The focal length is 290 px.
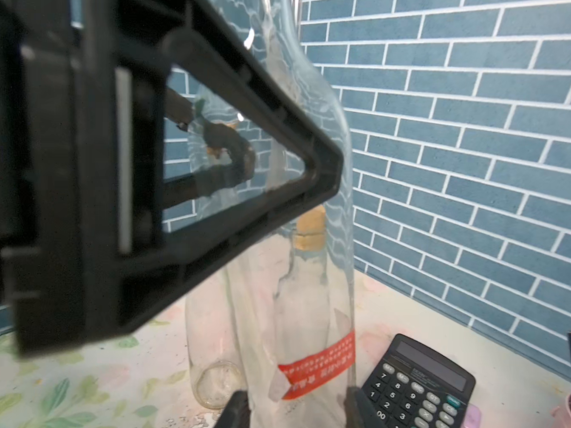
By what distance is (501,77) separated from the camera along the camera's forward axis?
1.594 feet

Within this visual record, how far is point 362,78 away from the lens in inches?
25.74

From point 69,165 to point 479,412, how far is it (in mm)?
528

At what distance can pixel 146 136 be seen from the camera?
0.061m

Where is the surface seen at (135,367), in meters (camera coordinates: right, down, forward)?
(-0.220, 0.213, 0.409)

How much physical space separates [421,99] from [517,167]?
20.6 centimetres

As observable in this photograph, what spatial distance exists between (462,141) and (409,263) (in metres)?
0.262

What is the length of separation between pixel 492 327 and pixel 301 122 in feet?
2.149

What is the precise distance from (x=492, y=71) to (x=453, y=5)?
129mm

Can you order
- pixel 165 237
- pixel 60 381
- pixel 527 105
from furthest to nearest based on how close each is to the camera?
pixel 527 105 → pixel 60 381 → pixel 165 237

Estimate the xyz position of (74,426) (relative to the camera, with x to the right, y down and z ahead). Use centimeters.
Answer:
(-25.4, 24.0, 33.1)

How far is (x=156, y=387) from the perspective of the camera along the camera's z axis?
384 mm

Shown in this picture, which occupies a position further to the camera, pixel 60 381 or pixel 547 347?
pixel 547 347

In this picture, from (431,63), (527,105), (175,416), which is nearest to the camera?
(175,416)

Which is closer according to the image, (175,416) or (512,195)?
(175,416)

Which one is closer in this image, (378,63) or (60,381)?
(60,381)

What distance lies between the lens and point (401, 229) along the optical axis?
65.1cm

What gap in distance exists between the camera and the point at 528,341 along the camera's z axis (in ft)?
1.667

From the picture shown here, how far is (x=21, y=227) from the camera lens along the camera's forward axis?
0.173 ft

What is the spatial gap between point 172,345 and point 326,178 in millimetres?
450

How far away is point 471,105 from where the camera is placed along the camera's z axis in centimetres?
52.0

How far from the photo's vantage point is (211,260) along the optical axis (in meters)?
0.077

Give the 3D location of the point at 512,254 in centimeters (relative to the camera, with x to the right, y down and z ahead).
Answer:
(41.1, 7.0, 50.8)
